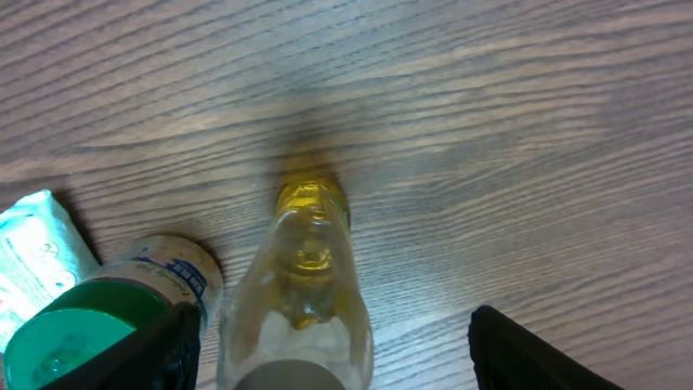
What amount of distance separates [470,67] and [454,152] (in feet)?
0.160

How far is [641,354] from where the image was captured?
0.824 feet

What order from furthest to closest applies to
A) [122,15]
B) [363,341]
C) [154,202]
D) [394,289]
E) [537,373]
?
[394,289], [154,202], [122,15], [363,341], [537,373]

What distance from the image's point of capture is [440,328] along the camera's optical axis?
0.787ft

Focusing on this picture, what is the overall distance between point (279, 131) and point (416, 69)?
8.5 cm

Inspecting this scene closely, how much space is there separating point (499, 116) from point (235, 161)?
158 mm

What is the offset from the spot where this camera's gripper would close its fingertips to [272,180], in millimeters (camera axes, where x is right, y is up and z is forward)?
(-42, 43, 116)

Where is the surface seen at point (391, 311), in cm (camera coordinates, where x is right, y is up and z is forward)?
(3.2, -7.9, 23.5)

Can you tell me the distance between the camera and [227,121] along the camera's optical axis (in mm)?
201

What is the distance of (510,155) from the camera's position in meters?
0.213

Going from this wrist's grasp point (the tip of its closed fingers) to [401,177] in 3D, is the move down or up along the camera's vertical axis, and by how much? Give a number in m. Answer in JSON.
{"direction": "up", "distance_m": 0.045}

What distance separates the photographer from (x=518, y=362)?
7.3cm

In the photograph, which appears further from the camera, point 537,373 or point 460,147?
point 460,147

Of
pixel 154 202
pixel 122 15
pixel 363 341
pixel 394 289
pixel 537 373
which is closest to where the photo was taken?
pixel 537 373

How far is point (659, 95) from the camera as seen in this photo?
207 mm

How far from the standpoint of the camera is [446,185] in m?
0.216

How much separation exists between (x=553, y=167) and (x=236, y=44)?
20.1 centimetres

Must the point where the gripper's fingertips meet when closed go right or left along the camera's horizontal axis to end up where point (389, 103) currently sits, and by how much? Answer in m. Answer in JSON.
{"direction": "right", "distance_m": 0.027}

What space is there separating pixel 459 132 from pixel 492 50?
4.9 centimetres

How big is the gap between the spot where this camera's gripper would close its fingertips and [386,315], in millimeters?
152

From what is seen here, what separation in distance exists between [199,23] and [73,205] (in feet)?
0.435

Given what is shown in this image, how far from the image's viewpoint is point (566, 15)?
0.195m

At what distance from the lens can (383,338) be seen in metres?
0.240

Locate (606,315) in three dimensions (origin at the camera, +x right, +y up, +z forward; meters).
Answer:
(0.184, -0.085, 0.242)

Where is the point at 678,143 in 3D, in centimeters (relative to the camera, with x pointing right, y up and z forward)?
(20.6, 3.1, 21.4)

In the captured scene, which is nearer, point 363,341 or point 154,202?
point 363,341

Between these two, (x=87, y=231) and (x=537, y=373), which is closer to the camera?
(x=537, y=373)
